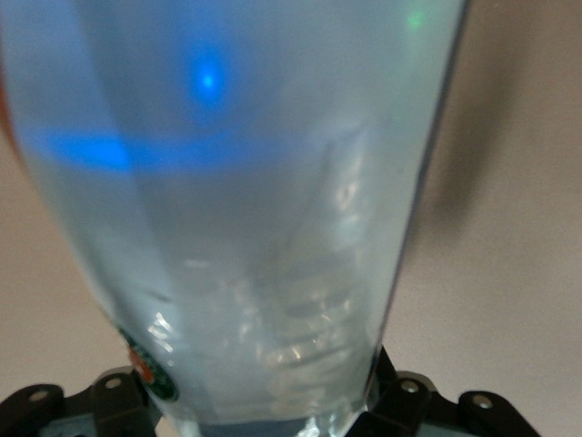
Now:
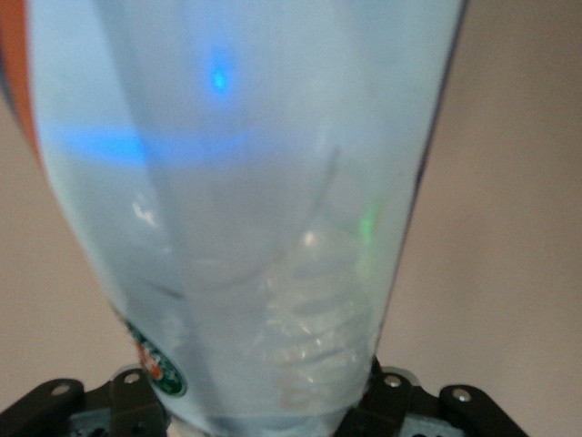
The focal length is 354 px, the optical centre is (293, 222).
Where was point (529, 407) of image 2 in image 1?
out of view
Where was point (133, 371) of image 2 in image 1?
on the gripper
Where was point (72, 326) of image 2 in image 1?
out of view
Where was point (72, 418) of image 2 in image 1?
on the gripper
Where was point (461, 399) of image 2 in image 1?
on the gripper
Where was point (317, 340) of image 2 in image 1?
moved
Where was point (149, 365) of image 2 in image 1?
on the gripper
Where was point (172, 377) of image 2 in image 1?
on the gripper
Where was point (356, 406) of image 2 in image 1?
on the gripper
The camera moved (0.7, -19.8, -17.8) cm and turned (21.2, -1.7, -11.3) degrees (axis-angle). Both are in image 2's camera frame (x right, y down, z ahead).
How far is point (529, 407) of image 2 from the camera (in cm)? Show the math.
Same point in image 1: out of view, so can't triangulate
Depth ≈ 24.8 cm
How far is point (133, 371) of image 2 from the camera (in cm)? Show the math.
Same point in image 1: it moves with the camera, so can't triangulate
Depth ≈ 11.5 cm
